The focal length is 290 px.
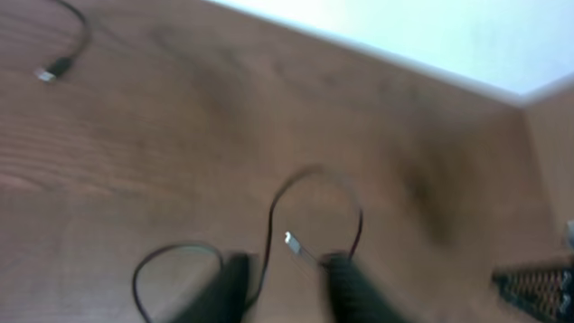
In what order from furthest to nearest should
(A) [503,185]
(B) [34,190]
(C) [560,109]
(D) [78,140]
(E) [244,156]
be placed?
1. (C) [560,109]
2. (A) [503,185]
3. (E) [244,156]
4. (D) [78,140]
5. (B) [34,190]

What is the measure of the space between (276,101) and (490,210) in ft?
1.823

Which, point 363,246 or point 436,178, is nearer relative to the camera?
point 363,246

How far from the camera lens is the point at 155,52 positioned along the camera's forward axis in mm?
443

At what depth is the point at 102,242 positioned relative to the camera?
0.351 metres

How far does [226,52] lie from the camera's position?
0.493 metres

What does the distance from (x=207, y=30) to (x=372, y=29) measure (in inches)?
12.62

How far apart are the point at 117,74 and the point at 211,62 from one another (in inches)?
5.42

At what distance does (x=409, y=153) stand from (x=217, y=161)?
39.7cm

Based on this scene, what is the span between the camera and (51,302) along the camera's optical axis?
31.7 centimetres

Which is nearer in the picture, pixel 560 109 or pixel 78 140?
pixel 78 140

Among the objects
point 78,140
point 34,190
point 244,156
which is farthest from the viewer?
point 244,156

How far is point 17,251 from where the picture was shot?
318 mm

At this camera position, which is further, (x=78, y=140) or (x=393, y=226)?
(x=393, y=226)

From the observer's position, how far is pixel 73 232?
13.47 inches

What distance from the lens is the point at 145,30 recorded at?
0.445 metres

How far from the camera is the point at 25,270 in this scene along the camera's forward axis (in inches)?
12.45

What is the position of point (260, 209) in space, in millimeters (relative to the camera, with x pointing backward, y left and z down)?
(-444, 39, 72)

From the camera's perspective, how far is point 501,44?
2.071 feet

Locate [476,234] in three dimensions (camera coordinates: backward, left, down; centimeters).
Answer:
(-62.5, -41.1, 15.8)

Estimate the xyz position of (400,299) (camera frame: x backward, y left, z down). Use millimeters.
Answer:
(-502, -197, 239)

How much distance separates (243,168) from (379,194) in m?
0.261

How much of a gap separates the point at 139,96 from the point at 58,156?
0.126 m
